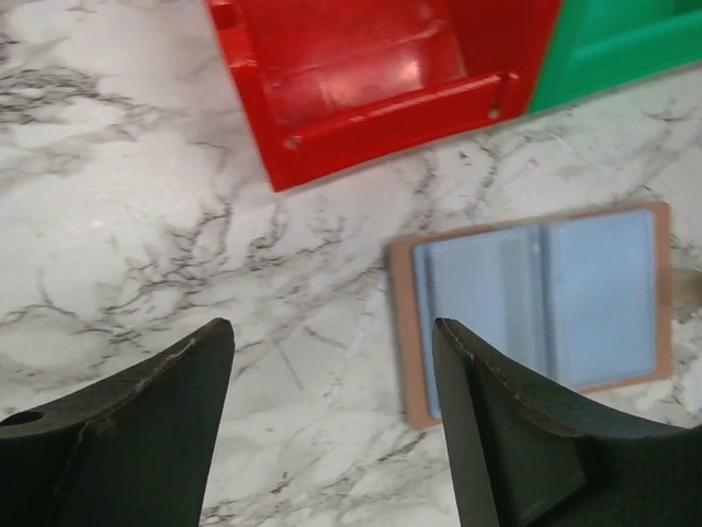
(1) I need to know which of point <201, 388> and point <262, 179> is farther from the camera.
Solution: point <262, 179>
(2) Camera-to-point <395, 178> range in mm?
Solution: 241
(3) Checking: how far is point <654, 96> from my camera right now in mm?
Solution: 256
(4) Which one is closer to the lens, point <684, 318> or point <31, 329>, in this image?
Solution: point <31, 329>
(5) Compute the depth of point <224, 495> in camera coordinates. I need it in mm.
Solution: 251
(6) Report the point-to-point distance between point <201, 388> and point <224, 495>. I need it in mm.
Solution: 167
